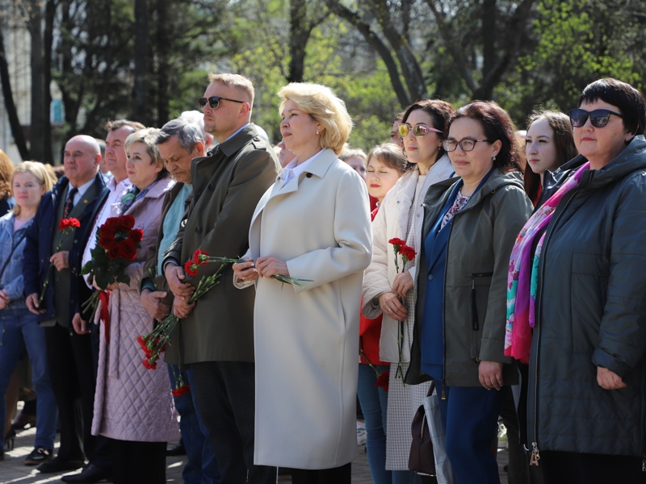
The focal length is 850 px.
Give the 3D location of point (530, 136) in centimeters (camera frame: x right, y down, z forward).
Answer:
(118, -60, 483)

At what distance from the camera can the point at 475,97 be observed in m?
15.6

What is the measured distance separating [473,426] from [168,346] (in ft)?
6.18

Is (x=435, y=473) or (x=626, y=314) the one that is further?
(x=435, y=473)

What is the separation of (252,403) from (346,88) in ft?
81.8

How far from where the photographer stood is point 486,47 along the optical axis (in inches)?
663

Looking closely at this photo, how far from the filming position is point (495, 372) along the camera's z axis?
3.70 meters

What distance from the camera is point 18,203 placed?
7.26 metres

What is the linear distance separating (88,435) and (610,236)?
447 centimetres

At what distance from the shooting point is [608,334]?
123 inches

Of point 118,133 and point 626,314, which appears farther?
point 118,133

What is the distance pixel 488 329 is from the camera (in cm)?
373

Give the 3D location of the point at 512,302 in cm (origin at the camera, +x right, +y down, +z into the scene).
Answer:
(80, 25, 358)

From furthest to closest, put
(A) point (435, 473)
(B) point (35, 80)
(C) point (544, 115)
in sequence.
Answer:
(B) point (35, 80) → (C) point (544, 115) → (A) point (435, 473)

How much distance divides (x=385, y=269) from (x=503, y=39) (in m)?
14.7

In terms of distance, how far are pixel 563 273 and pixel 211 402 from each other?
226 centimetres

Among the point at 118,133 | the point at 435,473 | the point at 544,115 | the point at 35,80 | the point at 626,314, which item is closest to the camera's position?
the point at 626,314

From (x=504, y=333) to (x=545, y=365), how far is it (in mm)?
413

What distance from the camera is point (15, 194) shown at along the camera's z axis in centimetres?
726

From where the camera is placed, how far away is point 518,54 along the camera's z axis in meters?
19.0

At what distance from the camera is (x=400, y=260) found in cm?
470

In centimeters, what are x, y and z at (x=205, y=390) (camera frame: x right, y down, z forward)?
(-65, 83, 475)

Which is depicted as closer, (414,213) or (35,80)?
(414,213)
